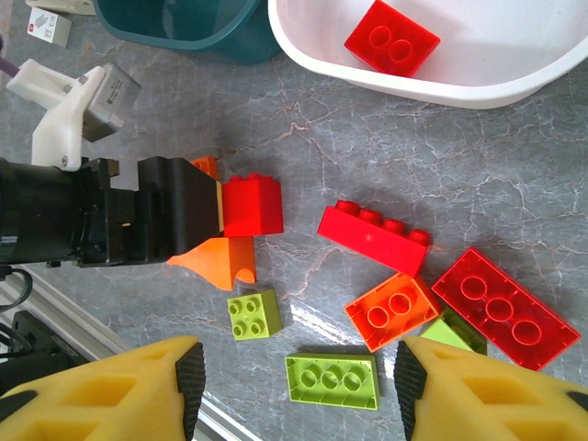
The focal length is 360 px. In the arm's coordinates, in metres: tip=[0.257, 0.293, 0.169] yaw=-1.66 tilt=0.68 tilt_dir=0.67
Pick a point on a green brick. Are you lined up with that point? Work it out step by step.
Green brick: pixel (322, 378)
Spot straight below the gripper: (409, 280)
Offset right in the picture: about -0.060 m
Offset up in the picture: about -0.072 m
Picture right, in the arm's axes = (cos(yaw), sin(yaw)) = (cos(-1.66), sin(-1.66)) = (-0.089, -0.996)
Picture up, in the arm's axes = (-sin(yaw), cos(yaw)) = (0.996, -0.089)
Move = offset right * picture right + offset up * picture up = -0.060 * (-0.089, -0.996) + (-0.072) * (0.996, -0.089) = (-0.066, 0.066) m
Target = tip + move = (0.257, 0.293) + (-0.066, 0.066) = (0.191, 0.359) m
Length of the move = sqrt((-0.066)^2 + 0.066^2) = 0.093 m
Lined up (within 0.02 m)? 0.093 >= 0.02, so no
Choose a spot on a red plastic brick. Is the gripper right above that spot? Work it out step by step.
Red plastic brick: pixel (474, 287)
Spot straight below the gripper: (409, 280)
Offset right in the picture: about 0.034 m
Offset up in the picture: about -0.001 m
Picture right, in the arm's axes = (cos(yaw), sin(yaw)) = (cos(-1.66), sin(-1.66)) = (-0.089, -0.996)
Picture up, in the arm's axes = (-sin(yaw), cos(yaw)) = (0.996, -0.089)
Move = offset right * picture right + offset up * picture up = 0.034 * (-0.089, -0.996) + (-0.001) * (0.996, -0.089) = (-0.004, -0.034) m
Target = tip + move = (0.257, 0.293) + (-0.004, -0.034) = (0.253, 0.259) m
Length of the move = sqrt((-0.004)^2 + (-0.034)^2) = 0.034 m
Lined up (within 0.02 m)? 0.034 >= 0.02, so no
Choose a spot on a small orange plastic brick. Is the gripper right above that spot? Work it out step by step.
Small orange plastic brick: pixel (223, 259)
Spot straight below the gripper: (409, 280)
Offset right in the picture: about -0.126 m
Offset up in the picture: about 0.008 m
Picture right, in the arm's axes = (cos(yaw), sin(yaw)) = (cos(-1.66), sin(-1.66)) = (-0.089, -0.996)
Picture up, in the arm's axes = (-sin(yaw), cos(yaw)) = (0.996, -0.089)
Move = offset right * picture right + offset up * picture up = -0.126 * (-0.089, -0.996) + 0.008 * (0.996, -0.089) = (0.019, 0.125) m
Target = tip + move = (0.257, 0.293) + (0.019, 0.125) = (0.276, 0.418) m
Length of the move = sqrt(0.019^2 + 0.125^2) = 0.126 m
Lined up (within 0.02 m)? 0.126 >= 0.02, so no
